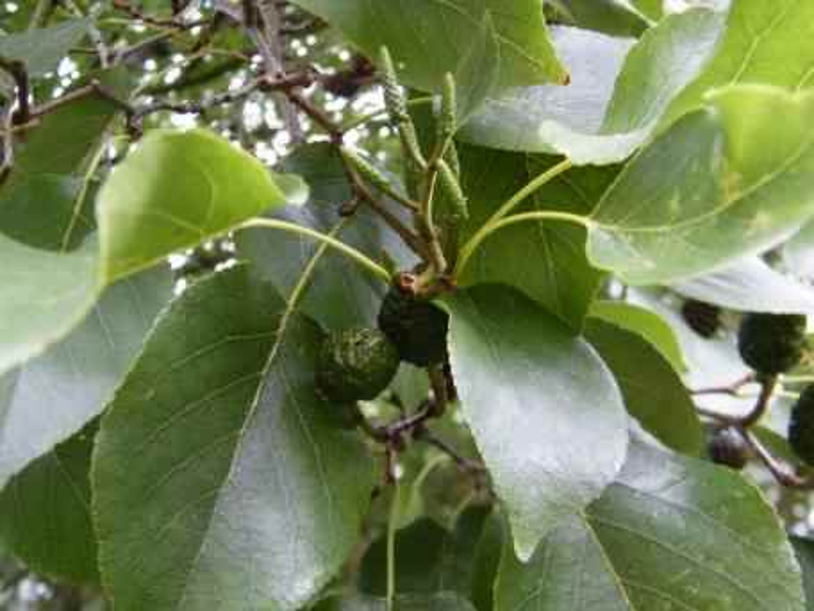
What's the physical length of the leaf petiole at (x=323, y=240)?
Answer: It's about 3.5 cm long.
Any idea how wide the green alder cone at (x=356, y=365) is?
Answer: Approximately 1.8 cm.
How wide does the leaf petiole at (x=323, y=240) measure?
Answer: 0.2 cm
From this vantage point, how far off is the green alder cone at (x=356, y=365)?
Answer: Maybe 40.4 cm.
